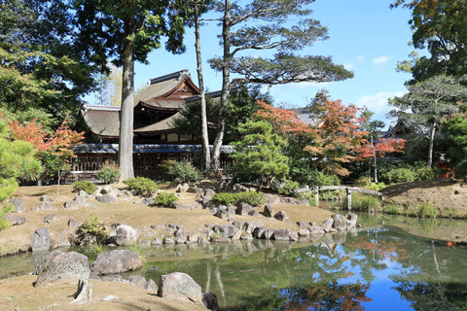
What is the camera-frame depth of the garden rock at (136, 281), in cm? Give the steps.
Edges: (128, 278), (146, 283)
Physical size across the line of sight ≈ 31.2 cm
Size in the image = sqrt((146 - 128)^2 + (283 - 278)^2) = 19 px
Focal length ≈ 360 px
Depth = focal length * physical size / size in the image = 360 * 31.2 / 19 = 591.2 cm
